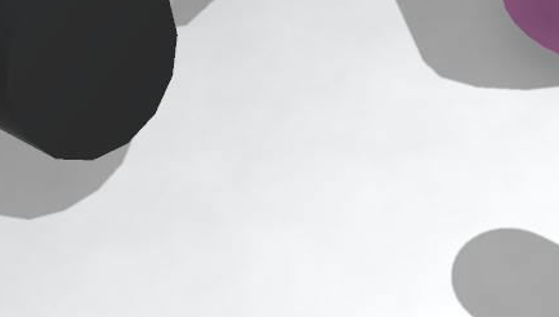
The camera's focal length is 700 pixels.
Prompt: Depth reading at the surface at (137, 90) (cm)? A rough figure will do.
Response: 37 centimetres, roughly.

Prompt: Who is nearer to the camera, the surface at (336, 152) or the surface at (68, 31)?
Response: The surface at (68, 31) sits closer.

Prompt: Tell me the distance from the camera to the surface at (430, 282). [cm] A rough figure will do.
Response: Around 38 centimetres.

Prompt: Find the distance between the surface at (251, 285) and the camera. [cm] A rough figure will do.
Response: Maybe 41 centimetres.

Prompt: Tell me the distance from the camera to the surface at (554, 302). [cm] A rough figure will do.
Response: Roughly 36 centimetres from the viewpoint.

